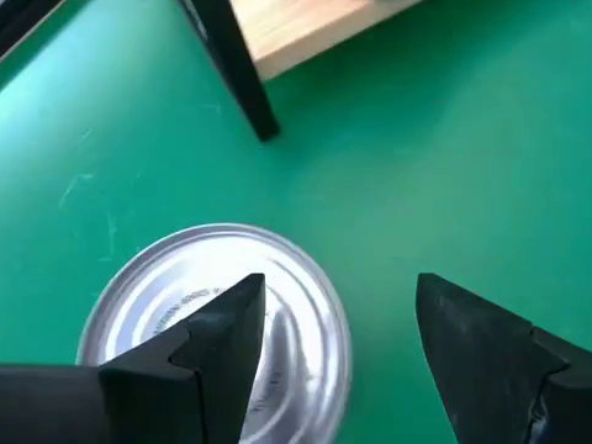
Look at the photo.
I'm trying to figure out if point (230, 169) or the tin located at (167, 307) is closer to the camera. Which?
the tin located at (167, 307)
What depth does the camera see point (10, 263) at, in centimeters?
18.1 centimeters
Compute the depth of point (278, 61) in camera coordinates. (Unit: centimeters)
15.1 centimeters
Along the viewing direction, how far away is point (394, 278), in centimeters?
15.6 centimeters
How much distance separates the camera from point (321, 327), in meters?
0.123 meters
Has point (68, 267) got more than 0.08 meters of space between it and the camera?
yes
